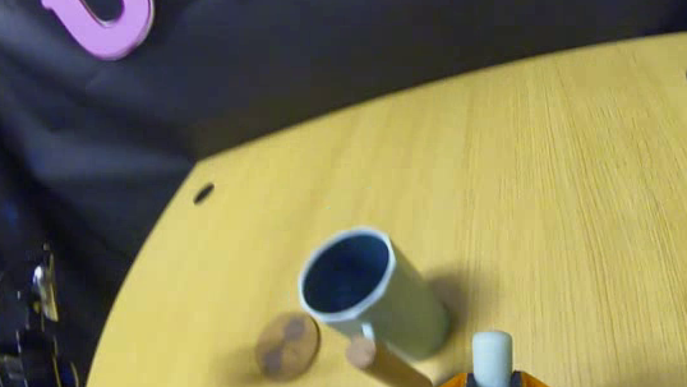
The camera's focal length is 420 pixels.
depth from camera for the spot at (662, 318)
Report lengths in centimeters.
Looks like 19.3 centimeters.
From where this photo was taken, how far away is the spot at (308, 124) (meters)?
Close to 0.771 meters.
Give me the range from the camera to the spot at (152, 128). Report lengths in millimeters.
Approximately 869 millimeters.
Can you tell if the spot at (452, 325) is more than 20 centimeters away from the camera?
yes
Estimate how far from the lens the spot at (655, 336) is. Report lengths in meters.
Estimated at 0.188 meters.
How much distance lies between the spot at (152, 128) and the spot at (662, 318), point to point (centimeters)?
~97.9 centimeters
